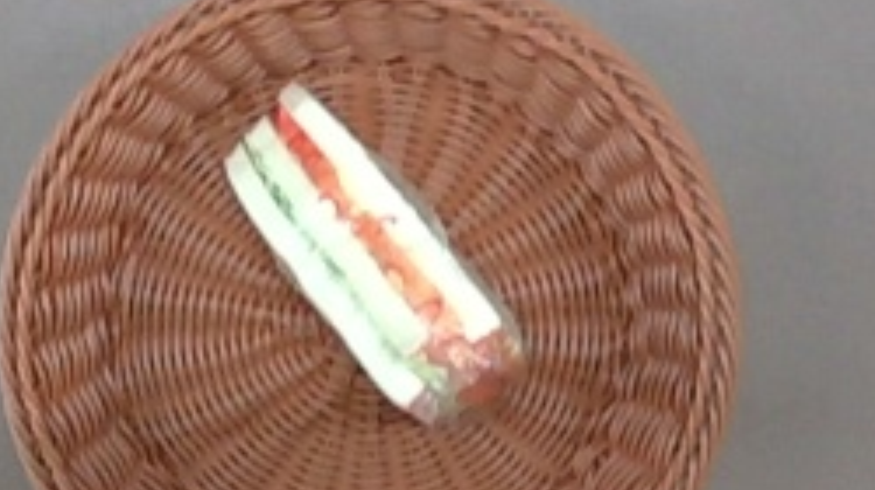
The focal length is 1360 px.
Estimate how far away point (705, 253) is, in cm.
52.8
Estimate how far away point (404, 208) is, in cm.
49.0
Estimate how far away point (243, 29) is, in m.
0.530
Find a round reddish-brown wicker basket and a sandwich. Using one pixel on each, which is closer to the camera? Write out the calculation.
Round reddish-brown wicker basket: pixel (68, 351), depth ≈ 55.9 cm
Sandwich: pixel (376, 250), depth ≈ 48.6 cm
Depths: 48.6 < 55.9
Closer: sandwich
